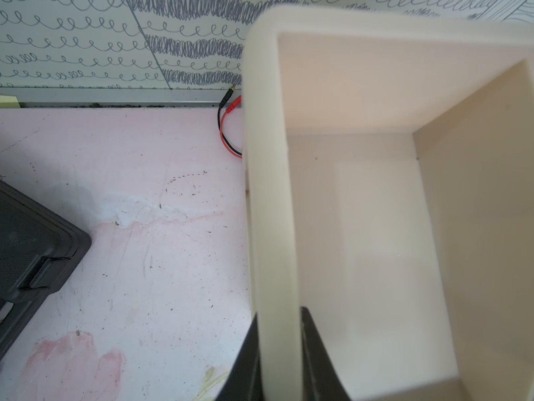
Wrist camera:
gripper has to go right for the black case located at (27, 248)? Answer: No.
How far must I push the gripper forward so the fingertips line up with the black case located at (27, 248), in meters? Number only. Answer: 0.12
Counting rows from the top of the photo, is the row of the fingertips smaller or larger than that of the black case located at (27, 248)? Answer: Larger.
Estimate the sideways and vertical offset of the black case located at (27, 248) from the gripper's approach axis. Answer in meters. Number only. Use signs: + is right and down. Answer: [-0.26, 0.06]
